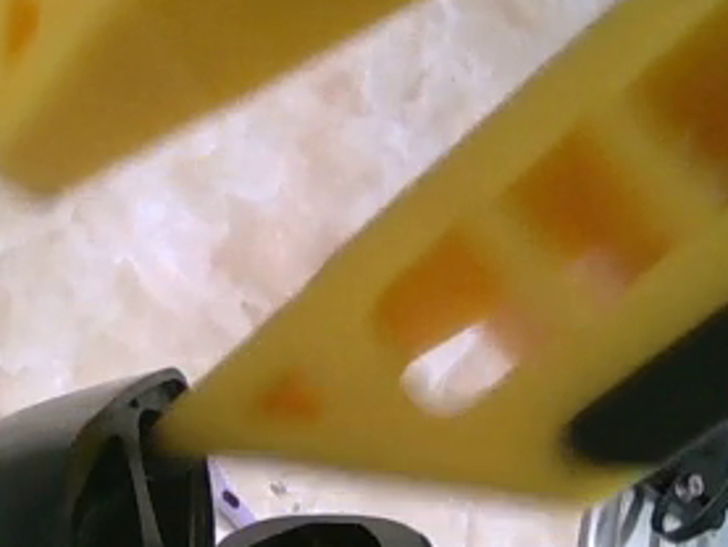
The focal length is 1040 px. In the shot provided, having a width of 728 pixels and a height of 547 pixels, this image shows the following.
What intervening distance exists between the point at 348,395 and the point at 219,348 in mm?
259

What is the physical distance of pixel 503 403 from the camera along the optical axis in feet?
0.239

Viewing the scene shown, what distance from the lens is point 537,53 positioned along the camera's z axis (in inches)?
19.27

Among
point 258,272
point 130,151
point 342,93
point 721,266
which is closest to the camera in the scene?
point 721,266

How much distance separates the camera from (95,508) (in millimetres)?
73

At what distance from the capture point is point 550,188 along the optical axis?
7.3 centimetres

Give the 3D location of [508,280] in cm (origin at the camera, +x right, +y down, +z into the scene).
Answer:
(1.0, 0.1, 7.3)

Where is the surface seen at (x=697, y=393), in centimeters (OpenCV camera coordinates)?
(2.1, 0.8, 6.7)

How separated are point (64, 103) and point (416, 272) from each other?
0.130 ft

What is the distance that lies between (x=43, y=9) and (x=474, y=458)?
2.15 inches

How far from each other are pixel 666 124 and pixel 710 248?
0.033 feet

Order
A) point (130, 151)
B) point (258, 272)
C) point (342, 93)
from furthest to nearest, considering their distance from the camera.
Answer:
point (342, 93), point (258, 272), point (130, 151)

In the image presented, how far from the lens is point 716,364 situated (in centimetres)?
6.7

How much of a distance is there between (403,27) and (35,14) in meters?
0.350

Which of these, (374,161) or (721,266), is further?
(374,161)

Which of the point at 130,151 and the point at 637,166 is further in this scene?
the point at 130,151

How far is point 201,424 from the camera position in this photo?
8.3cm

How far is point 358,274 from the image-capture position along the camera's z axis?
0.076 metres

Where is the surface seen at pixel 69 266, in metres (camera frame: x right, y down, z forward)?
(-0.088, -0.002, 0.304)

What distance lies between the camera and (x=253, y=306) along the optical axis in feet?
1.133

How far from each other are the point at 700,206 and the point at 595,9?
49.1cm

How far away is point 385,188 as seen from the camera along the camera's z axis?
1.315 feet

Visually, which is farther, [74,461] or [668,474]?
[668,474]
